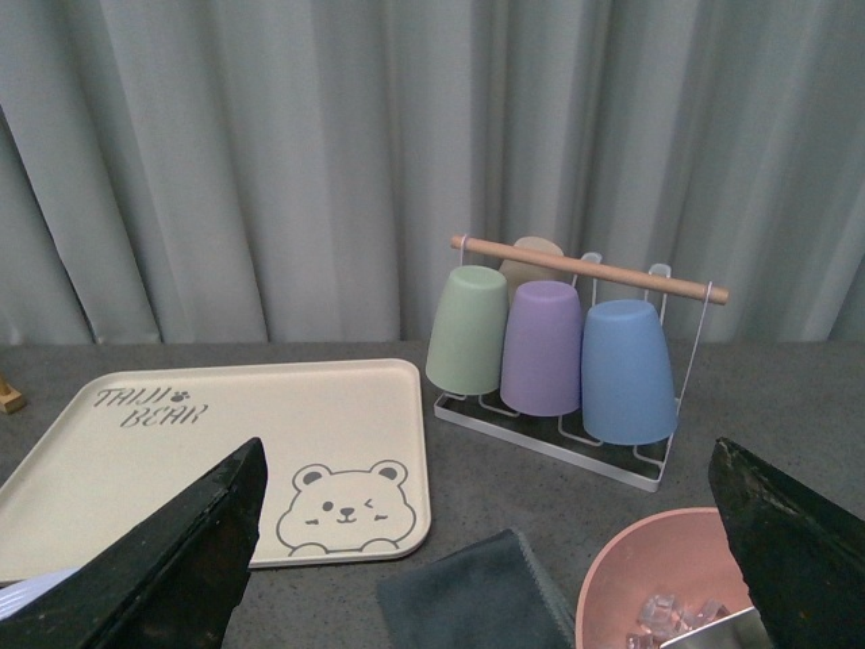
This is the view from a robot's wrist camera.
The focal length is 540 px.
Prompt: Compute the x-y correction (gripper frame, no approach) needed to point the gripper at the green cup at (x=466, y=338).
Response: Move the gripper 2.1 cm to the right and 17.7 cm down.

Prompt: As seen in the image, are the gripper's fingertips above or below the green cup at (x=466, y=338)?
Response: The gripper's fingertips appear below the green cup at (x=466, y=338) in the image.

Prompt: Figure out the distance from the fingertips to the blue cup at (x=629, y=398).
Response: That's about 35.7 cm.

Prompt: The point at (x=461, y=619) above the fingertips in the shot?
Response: No.

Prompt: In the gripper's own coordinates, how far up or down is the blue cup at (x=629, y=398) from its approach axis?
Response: In the gripper's own frame, the vertical correction needed to align with the blue cup at (x=629, y=398) is 18.8 cm down.

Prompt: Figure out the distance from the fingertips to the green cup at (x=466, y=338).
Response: That's about 38.2 cm.

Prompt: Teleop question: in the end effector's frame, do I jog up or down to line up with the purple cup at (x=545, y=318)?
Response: It's down in the gripper's frame.

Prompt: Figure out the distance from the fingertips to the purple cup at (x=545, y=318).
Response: That's about 35.6 cm.

